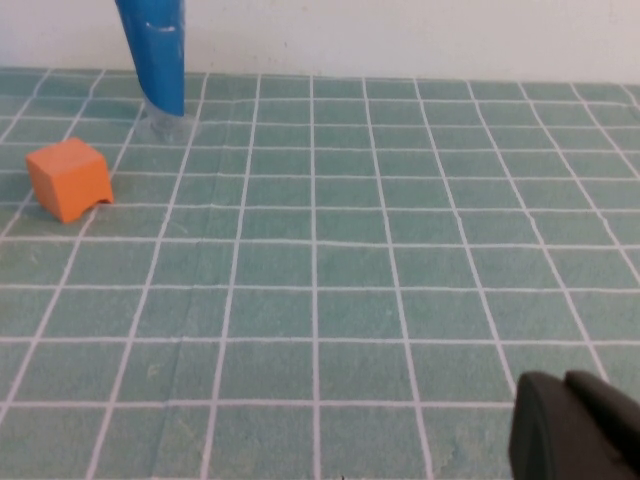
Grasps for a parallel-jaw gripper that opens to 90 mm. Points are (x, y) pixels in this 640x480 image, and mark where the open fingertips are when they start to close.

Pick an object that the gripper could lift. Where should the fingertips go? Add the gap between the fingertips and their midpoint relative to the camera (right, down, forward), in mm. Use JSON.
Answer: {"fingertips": [[28, 228], [112, 161]], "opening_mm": 86, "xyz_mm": [-159, -38, 404]}

